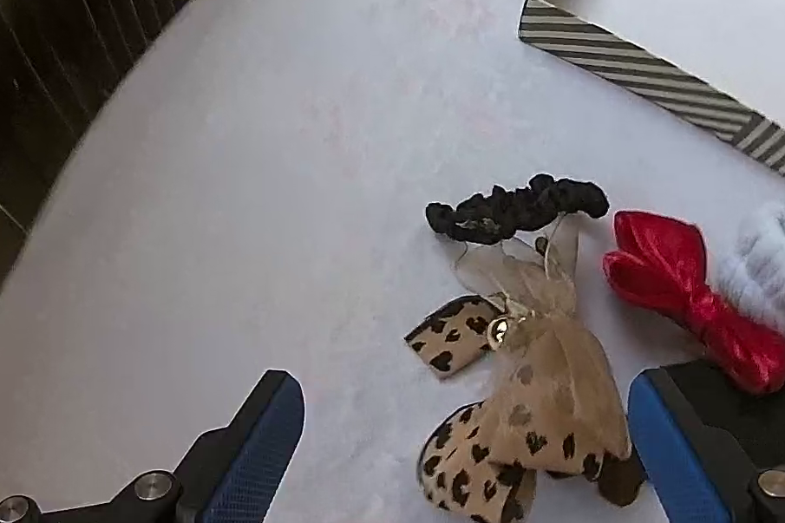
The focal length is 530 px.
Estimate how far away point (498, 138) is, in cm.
26.7
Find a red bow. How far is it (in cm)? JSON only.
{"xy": [657, 270], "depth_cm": 21.5}
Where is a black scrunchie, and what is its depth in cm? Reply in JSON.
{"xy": [483, 219], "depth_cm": 22.2}
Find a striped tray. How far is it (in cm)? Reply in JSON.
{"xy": [546, 23], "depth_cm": 28.5}
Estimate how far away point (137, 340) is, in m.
0.191
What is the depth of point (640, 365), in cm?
22.2
